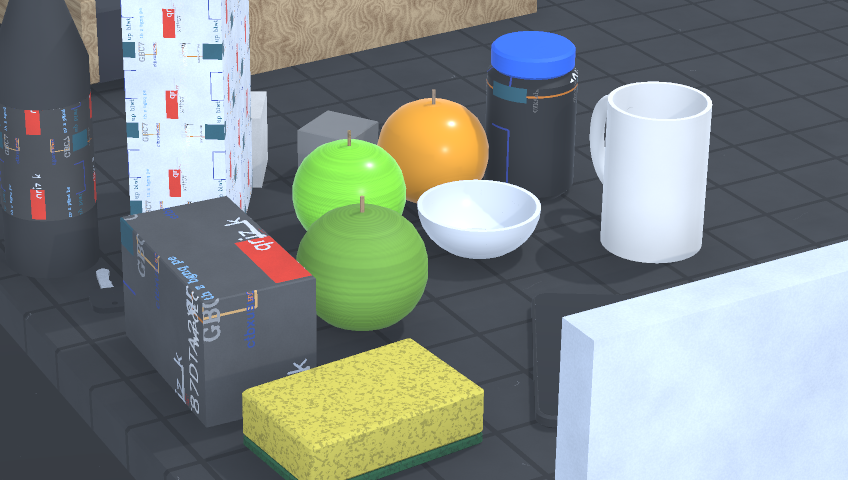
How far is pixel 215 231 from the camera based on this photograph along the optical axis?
129.5 cm

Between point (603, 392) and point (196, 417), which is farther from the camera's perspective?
point (196, 417)

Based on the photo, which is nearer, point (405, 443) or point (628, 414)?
point (628, 414)

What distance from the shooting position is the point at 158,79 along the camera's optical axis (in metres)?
1.339

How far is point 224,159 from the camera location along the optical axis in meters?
1.361

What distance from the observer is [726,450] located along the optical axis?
0.826m

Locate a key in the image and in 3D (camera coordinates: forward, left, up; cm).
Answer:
(106, 295), at (138.5, 19.7, -3.4)

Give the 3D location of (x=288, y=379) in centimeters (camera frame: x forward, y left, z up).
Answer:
(123.1, 7.5, -7.7)

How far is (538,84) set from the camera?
1.486 metres

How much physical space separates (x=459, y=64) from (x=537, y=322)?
451mm

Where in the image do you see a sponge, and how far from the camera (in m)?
[363,415], 1.197 m

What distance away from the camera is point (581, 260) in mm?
1448

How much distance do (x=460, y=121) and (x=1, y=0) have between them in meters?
0.474

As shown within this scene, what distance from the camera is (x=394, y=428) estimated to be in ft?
3.922

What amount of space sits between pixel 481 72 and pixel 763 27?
0.260 m

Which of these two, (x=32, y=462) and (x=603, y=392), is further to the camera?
(x=32, y=462)

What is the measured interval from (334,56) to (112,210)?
1.063 ft

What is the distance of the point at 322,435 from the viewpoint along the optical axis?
1177mm

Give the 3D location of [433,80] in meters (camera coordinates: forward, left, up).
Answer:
(1.728, -0.007, 0.124)
